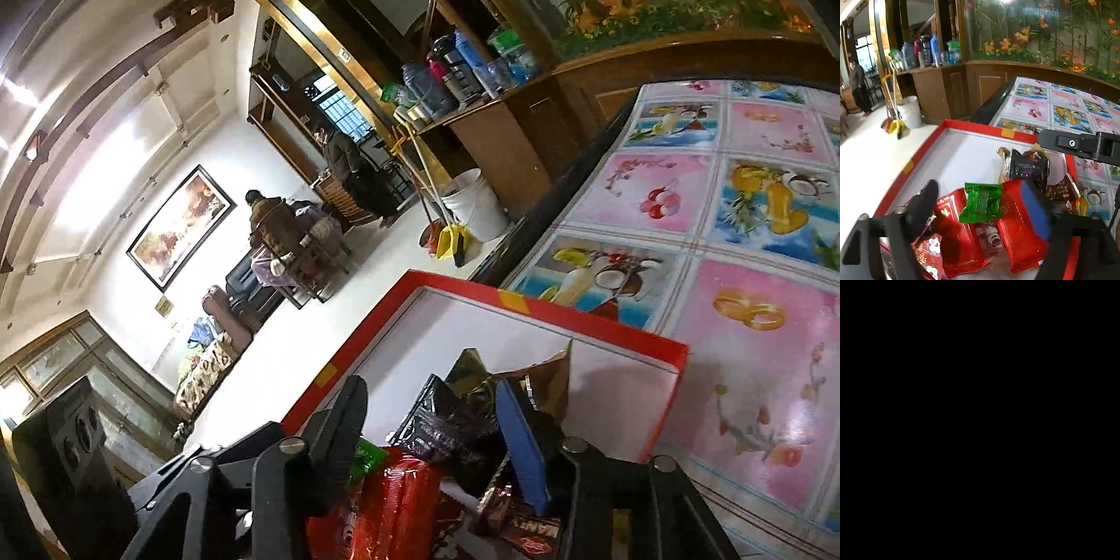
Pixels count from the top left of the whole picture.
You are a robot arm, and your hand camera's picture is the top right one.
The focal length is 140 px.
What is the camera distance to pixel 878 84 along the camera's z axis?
280.9cm

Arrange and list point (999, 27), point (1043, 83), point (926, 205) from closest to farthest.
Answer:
point (926, 205)
point (1043, 83)
point (999, 27)

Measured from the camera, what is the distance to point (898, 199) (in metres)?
0.175

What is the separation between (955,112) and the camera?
156.3cm

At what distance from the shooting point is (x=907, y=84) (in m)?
1.678

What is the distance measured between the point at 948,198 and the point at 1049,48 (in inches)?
55.67

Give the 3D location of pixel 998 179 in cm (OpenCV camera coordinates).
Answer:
(2.7, 5.7, 19.8)

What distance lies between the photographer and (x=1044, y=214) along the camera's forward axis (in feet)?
0.216

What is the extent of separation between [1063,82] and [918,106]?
162.5 cm

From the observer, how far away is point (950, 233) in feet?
0.401

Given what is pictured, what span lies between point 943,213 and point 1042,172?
0.420 ft

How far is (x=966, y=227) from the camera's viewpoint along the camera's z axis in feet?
0.406

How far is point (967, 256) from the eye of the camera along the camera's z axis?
0.333ft

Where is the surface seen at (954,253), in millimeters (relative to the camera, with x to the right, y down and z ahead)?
(-26, 112, 105)

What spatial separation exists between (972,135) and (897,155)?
1391mm

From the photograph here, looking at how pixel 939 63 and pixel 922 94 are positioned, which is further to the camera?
pixel 922 94

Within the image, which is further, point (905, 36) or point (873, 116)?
point (873, 116)
